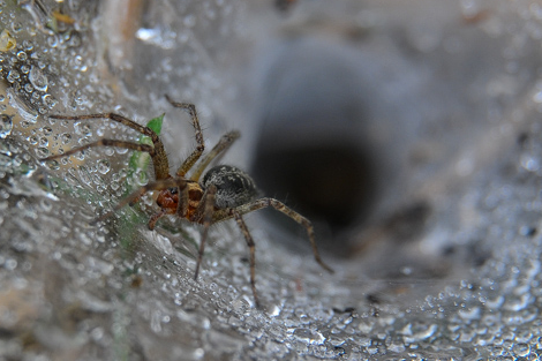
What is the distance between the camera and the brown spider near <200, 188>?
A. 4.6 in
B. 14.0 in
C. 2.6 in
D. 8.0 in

C

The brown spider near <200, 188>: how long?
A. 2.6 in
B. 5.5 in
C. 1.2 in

C

